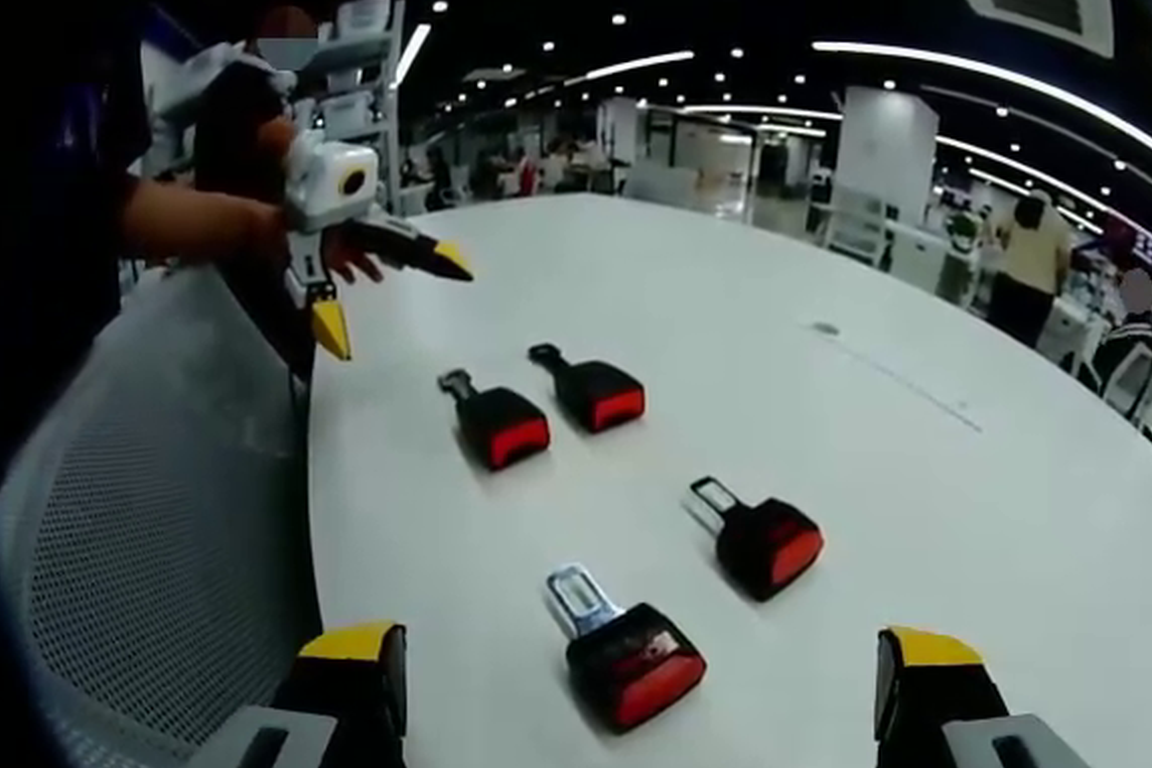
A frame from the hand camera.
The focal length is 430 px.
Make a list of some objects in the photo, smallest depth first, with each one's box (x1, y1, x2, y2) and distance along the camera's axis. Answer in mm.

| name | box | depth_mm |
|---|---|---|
| black red seat belt buckle | [546, 564, 707, 732] | 159 |
| black red seat belt buckle | [691, 476, 826, 601] | 210 |
| black red seat belt buckle | [439, 369, 550, 472] | 281 |
| black red seat belt buckle | [528, 343, 646, 433] | 318 |
| white chair | [826, 185, 890, 268] | 2423 |
| white pillar | [834, 87, 939, 226] | 3489 |
| white pillar | [596, 97, 646, 163] | 5085 |

